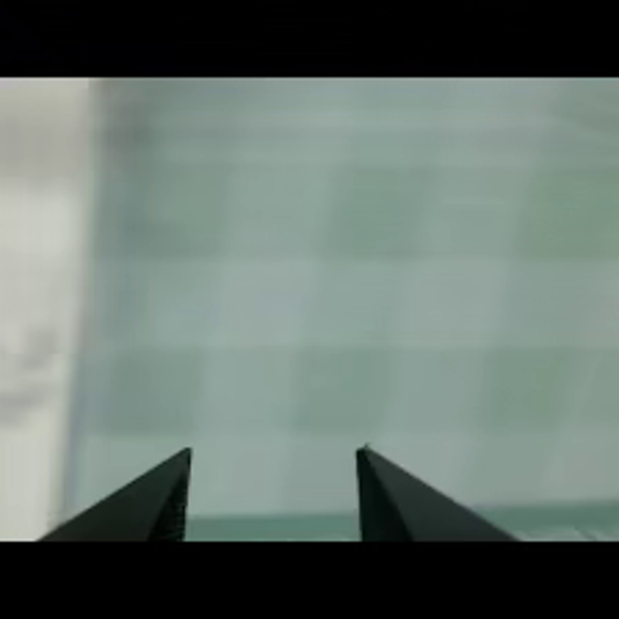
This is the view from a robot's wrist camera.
Question: Give me the range from the camera to the spot at pixel <556, 507>. Answer in a sentence.
Answer: That's 11.2 inches.

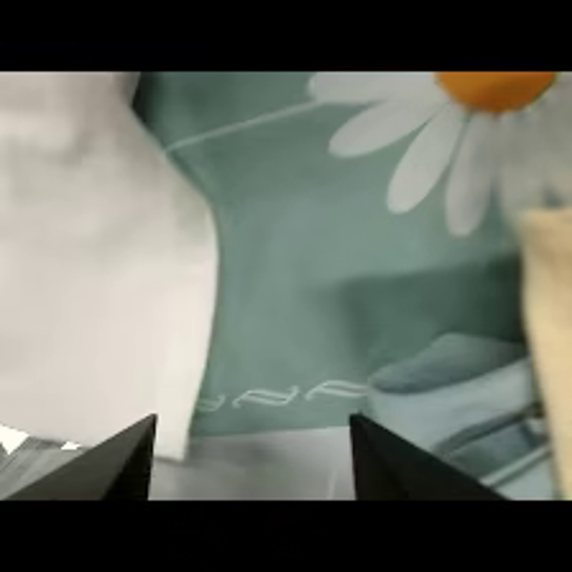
Question: Give me the range from the camera to the spot at pixel <205, 228>. Answer in a sentence.
Answer: That's 9.0 inches.

